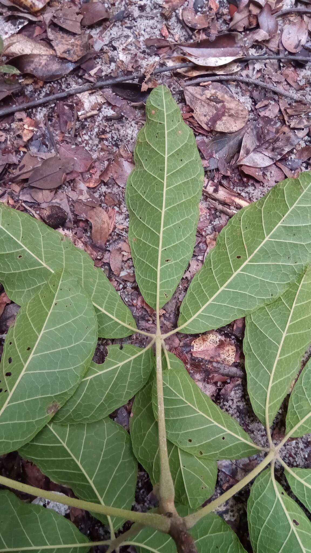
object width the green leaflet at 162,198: 1.9 inches
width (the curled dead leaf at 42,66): 0.7 inches
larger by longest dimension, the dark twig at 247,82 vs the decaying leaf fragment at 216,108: the dark twig
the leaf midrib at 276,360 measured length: 4.3 inches
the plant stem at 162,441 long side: 3.7 inches
